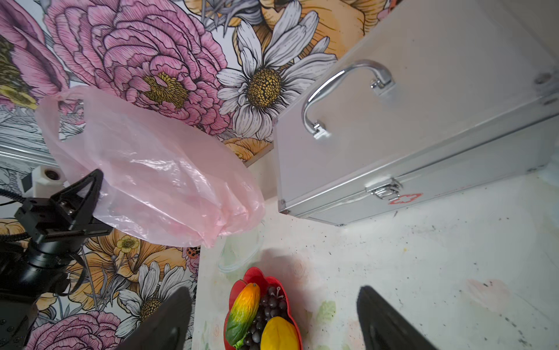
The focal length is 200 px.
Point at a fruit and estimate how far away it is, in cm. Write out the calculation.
Location: (251, 309)
Edges: (231, 309), (253, 319)
Span in the image = sqrt((253 - 231)^2 + (319 - 309)^2) = 24 px
Physical span: about 4.9 cm
Depth = focal length * physical span / span in the image = 200 * 4.9 / 24 = 40.8 cm
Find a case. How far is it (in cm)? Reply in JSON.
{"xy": [424, 121], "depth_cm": 16.5}
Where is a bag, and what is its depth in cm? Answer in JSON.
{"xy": [157, 176], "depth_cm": 32.8}
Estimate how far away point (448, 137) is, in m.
0.151
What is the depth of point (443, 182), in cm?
22.2
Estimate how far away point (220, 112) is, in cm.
51.5
